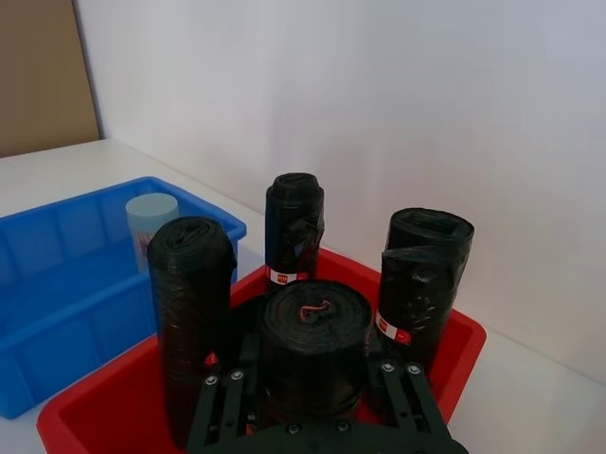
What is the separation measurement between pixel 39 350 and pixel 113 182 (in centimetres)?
39.6

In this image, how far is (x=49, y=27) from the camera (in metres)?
0.635

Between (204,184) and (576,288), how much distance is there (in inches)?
19.97

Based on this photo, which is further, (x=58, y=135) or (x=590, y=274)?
(x=58, y=135)

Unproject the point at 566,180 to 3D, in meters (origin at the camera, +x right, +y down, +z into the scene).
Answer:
(0.207, -0.037, 0.288)

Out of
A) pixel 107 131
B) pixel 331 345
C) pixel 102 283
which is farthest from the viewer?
pixel 107 131

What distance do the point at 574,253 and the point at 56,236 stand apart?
48.9 cm

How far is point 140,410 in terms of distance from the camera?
0.241 meters

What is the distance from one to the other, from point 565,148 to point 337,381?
0.267 m

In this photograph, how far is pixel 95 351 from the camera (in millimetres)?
290

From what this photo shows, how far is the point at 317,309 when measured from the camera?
13.9 centimetres

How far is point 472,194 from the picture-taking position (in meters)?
0.340

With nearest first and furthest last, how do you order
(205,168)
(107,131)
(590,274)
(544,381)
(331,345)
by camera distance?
(331,345)
(590,274)
(544,381)
(205,168)
(107,131)

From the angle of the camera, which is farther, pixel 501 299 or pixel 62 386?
pixel 501 299

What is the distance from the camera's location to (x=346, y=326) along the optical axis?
133 mm

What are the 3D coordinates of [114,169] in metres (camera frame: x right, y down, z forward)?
(-0.318, -0.098, 0.631)

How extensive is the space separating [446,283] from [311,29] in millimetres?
304

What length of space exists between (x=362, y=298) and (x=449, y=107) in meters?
0.247

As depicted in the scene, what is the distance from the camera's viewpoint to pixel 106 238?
1.421ft

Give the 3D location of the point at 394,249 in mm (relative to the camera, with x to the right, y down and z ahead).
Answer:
(53, 12, 212)

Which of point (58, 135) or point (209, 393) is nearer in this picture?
point (209, 393)

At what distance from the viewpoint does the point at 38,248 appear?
378 millimetres

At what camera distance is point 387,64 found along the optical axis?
345 mm
